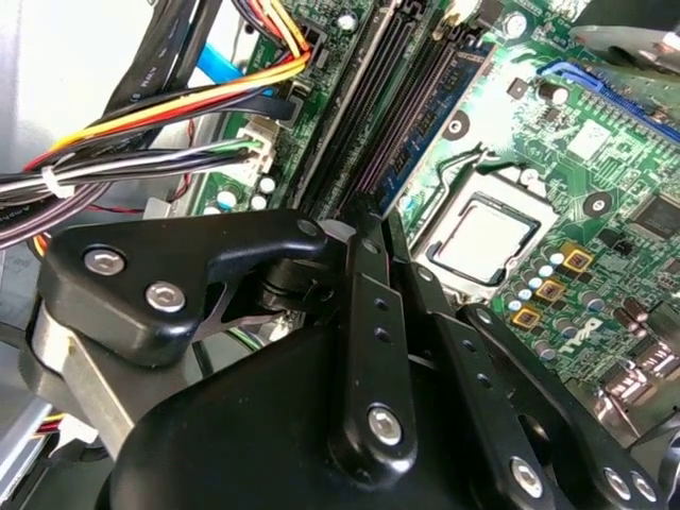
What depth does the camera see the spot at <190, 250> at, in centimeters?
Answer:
It's about 8.7 centimeters away.
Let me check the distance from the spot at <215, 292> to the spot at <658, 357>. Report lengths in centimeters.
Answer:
Best guess: 23.7 centimeters.
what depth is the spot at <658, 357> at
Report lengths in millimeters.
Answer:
Roughly 221 millimeters from the viewpoint.
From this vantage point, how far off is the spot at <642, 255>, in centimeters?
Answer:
It's about 19.5 centimeters away.
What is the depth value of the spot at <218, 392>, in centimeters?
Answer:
I'd say 6.6 centimeters.
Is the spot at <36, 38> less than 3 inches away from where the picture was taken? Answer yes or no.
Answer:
no
